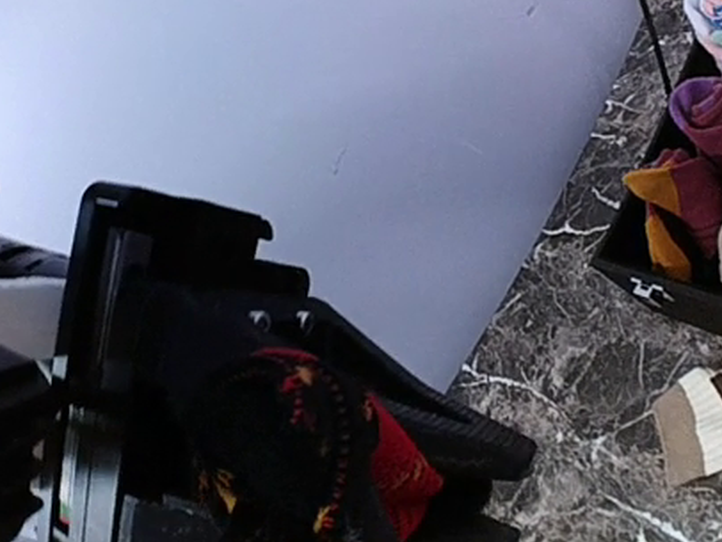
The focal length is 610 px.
> Do I correct left or right to get aligned with the sock at (715, 112)?
Right.
> How far away along the pointing direction is the sock at (715, 112) from the gripper fingertips?
About 24.4 cm.
